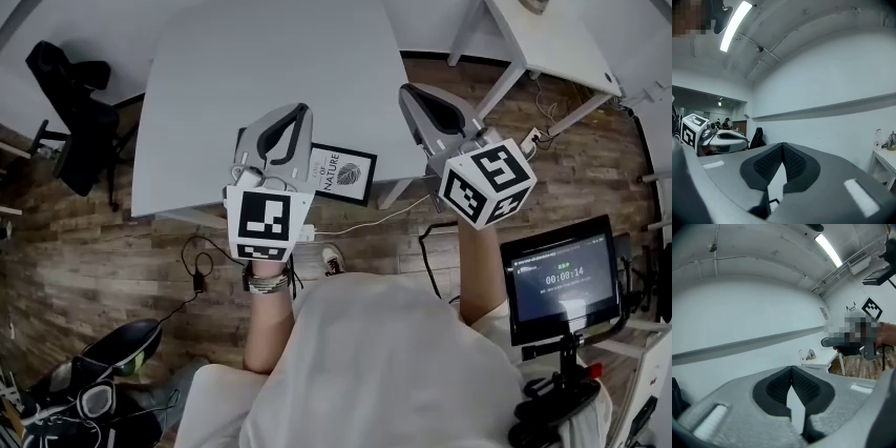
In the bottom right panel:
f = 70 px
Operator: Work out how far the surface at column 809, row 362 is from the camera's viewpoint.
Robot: 4.1 feet.
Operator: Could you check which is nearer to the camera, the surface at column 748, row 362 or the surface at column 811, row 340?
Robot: The surface at column 748, row 362.
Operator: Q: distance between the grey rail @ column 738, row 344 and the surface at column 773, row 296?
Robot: 3.7 feet.
